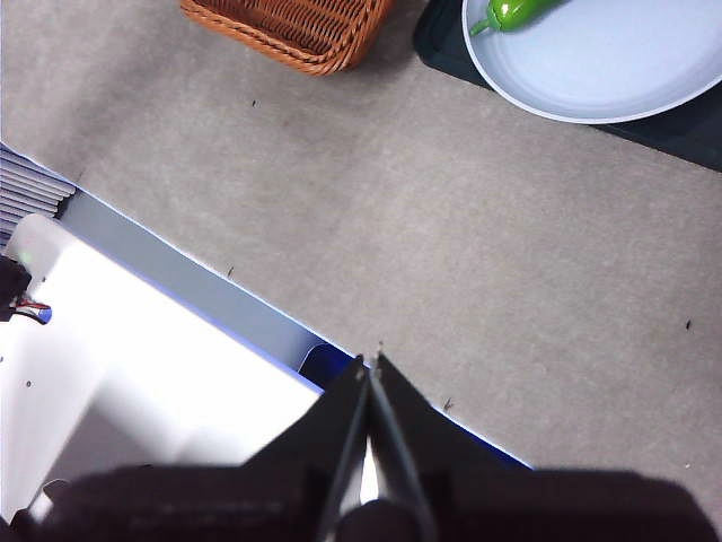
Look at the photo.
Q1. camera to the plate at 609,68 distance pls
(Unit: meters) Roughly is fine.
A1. about 0.36m

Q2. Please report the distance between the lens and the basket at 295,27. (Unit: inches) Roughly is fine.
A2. about 18in

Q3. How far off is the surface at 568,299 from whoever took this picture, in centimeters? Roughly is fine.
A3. about 35cm

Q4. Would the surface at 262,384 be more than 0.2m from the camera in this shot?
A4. yes

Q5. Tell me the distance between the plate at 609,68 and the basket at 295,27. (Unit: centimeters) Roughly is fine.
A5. about 27cm

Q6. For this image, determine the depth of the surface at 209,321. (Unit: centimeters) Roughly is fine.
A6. about 44cm

